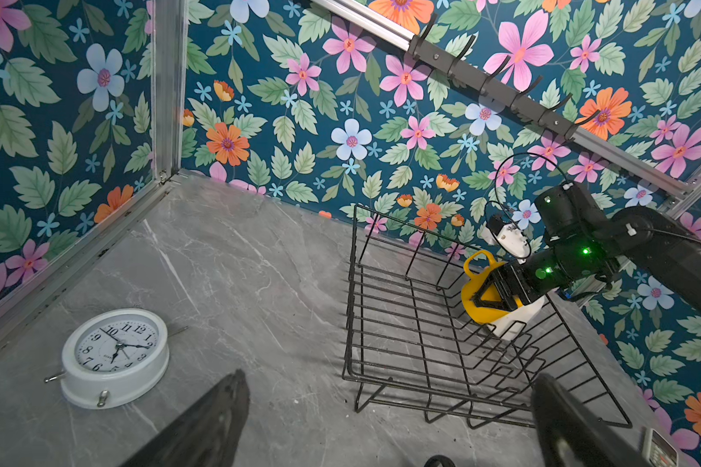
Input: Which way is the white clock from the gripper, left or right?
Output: left
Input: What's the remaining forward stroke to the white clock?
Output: 15.6 centimeters
